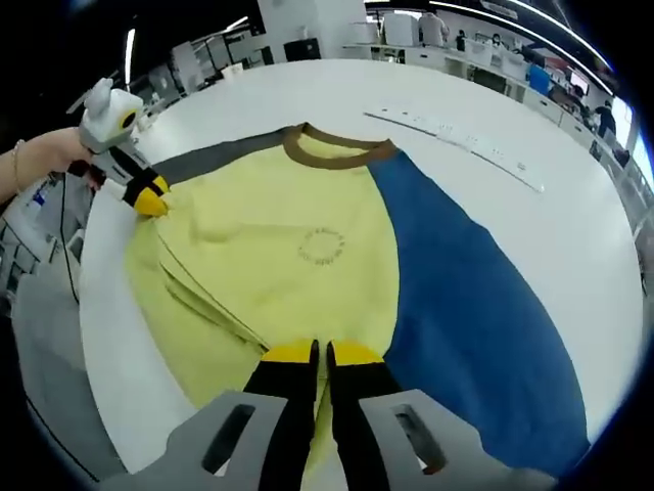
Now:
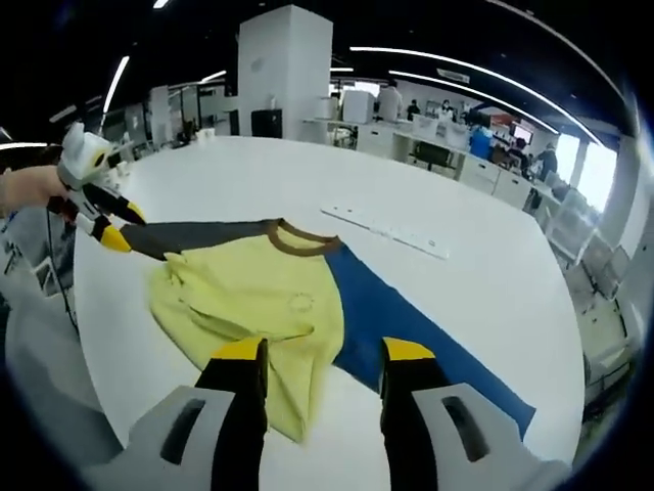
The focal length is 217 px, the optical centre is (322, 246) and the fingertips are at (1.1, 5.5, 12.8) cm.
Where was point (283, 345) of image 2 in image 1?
[283, 319]
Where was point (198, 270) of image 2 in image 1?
[180, 208]
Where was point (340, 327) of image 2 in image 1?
[392, 291]
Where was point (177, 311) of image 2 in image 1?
[149, 272]
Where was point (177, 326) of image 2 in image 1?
[146, 294]
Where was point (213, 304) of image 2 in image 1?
[190, 259]
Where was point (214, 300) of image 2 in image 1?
[193, 252]
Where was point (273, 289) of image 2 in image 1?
[282, 227]
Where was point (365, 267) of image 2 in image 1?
[434, 185]
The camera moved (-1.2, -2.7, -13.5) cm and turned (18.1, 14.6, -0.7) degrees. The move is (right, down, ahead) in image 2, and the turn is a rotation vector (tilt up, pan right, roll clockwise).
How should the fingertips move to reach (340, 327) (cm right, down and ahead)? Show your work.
Match in image 1: (392, 291)
Lens distortion: small
Without the rotation = (392, 291) rotated by (-18.1, -14.6, 0.7) degrees = (338, 367)
Parallax in y = 367 - 327 = 40 px
Pixels from centre = 367 - 246 = 121 px
Depth = (focal length * move down - pixels from centre * move ahead) / parallax = (217 * (-2.7) - 121 * (-13.5)) / 40 = (-585.9 - (-1633.5)) / 40 = 1047.6 / 40 = 26.2 cm
Right of the camera: about 2.3 cm
Down from the camera: about 10.4 cm
Offset = (right, down, depth) - fingertips = (2.3, 10.4, 26.2) - (1.1, 5.5, 12.8) = (1.2, 4.9, 13.4) cm
Would closing now pinch that exact spot? no
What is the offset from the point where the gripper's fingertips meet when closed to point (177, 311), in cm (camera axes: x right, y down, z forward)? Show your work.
Match in image 1: (149, 272)
Lens distortion: too large to triangulate
Depth: about 24.1 cm
Right of the camera: about -20.0 cm
Down from the camera: about 9.0 cm
Offset = (right, down, depth) - fingertips = (-20.0, 9.0, 24.1) - (1.1, 5.5, 12.8) = (-21.1, 3.5, 11.3) cm
Would closing now pinch that exact spot? no
